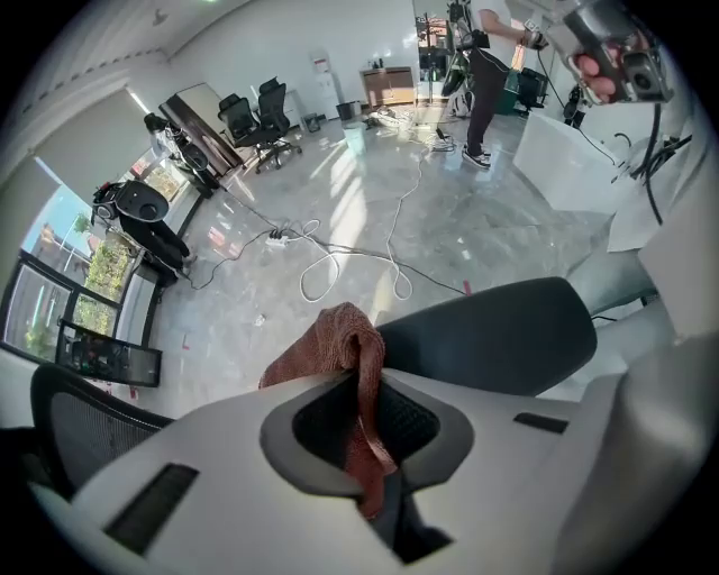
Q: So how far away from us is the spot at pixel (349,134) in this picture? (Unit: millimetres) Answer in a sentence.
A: By my estimate, the spot at pixel (349,134) is 1344 millimetres from the camera.
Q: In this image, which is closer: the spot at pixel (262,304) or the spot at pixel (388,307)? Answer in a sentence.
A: Of the spot at pixel (388,307) and the spot at pixel (262,304), the one nearer the lens is the spot at pixel (388,307).
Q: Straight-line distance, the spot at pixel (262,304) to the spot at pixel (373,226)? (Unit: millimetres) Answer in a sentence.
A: The straight-line distance between the spot at pixel (262,304) and the spot at pixel (373,226) is 923 millimetres.
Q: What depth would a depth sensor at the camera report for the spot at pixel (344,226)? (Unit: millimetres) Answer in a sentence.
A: In camera coordinates, the spot at pixel (344,226) has a depth of 1161 millimetres.
